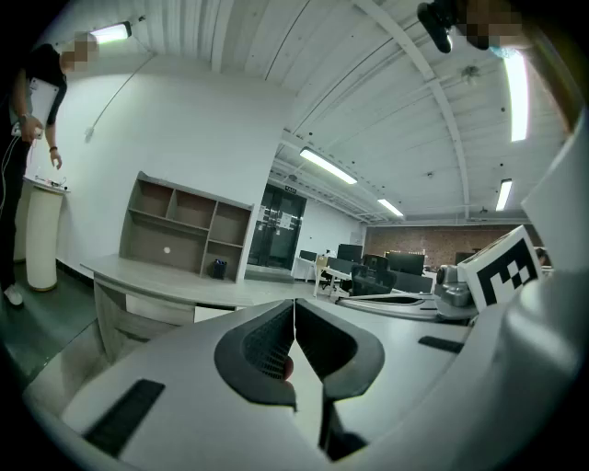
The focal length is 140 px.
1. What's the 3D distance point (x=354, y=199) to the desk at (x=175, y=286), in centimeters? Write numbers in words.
Four hundred twenty-eight centimetres.
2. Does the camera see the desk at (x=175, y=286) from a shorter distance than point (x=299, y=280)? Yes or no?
Yes.
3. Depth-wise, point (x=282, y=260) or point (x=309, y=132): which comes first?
Point (x=309, y=132).
